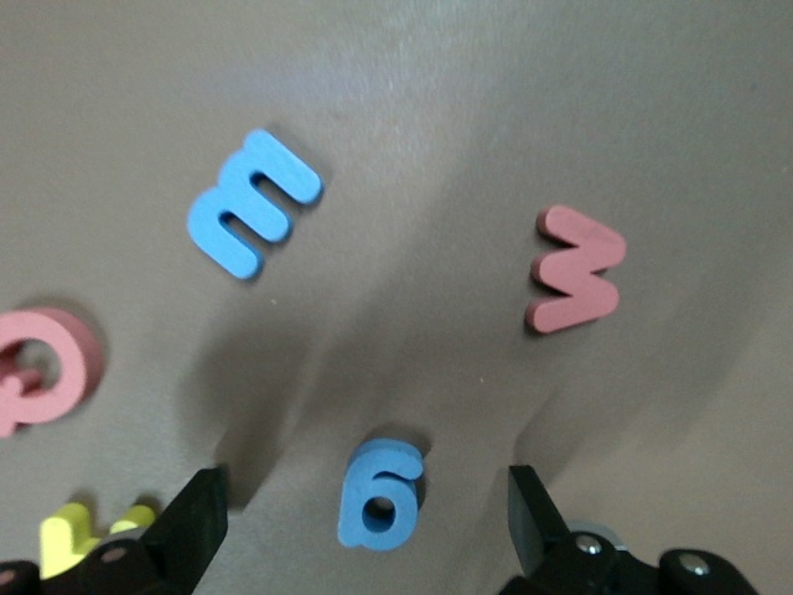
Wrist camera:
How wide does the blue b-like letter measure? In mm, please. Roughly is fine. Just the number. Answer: 23
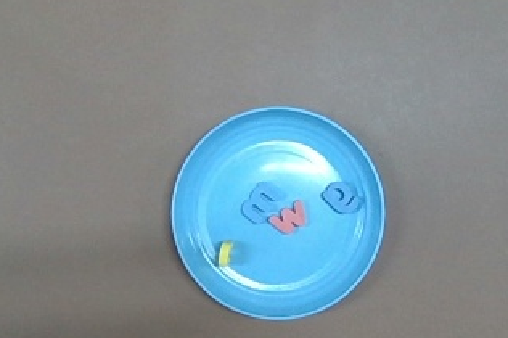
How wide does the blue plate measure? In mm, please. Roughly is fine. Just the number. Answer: 199
